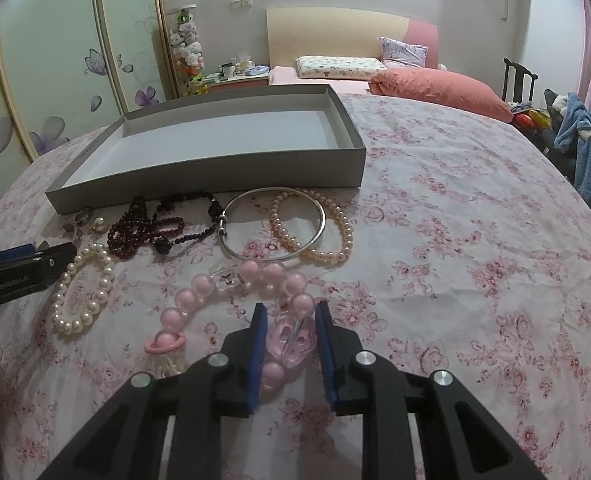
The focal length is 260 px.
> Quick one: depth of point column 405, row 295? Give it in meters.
0.131 meters
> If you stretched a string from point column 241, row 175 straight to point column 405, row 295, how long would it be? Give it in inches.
5.4 inches
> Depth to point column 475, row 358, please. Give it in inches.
4.0 inches
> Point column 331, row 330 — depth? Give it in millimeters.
90 millimeters
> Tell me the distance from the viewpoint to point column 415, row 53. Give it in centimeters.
153.6 centimeters
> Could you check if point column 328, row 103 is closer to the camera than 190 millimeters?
No
